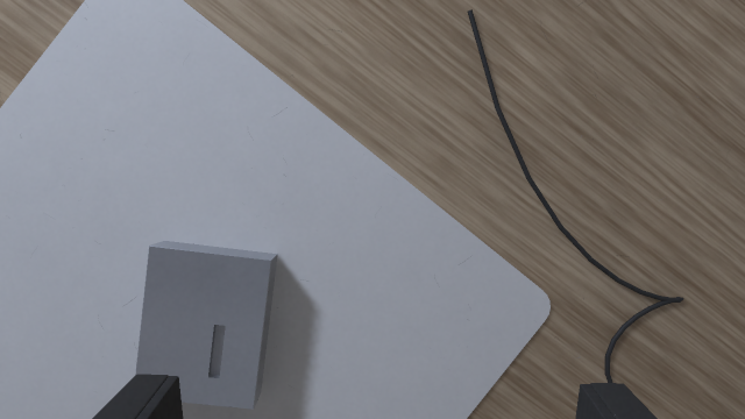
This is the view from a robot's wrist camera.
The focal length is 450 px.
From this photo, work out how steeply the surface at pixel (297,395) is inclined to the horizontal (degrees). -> 0
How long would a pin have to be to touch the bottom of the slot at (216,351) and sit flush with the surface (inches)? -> 0.2
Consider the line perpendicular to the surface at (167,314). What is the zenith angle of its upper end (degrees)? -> 0
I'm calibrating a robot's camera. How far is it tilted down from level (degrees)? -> 86
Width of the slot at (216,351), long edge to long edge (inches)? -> 0.3
